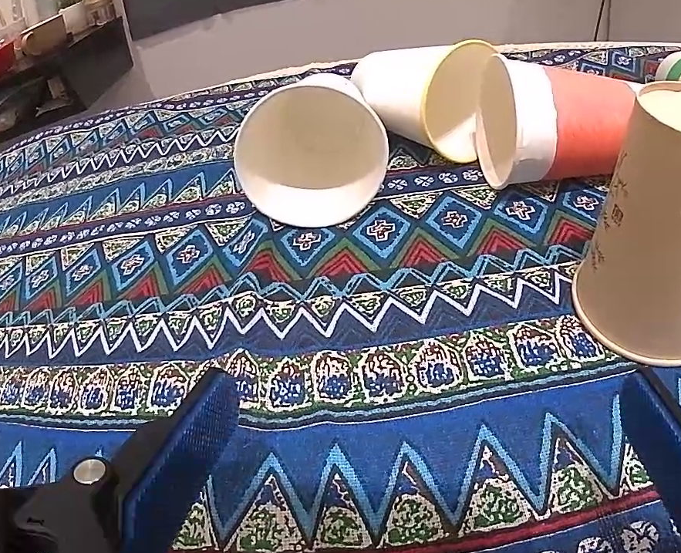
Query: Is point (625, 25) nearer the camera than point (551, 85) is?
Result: No.
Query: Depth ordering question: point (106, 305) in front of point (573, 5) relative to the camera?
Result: Yes.
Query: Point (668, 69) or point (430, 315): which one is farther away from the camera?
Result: Point (668, 69).
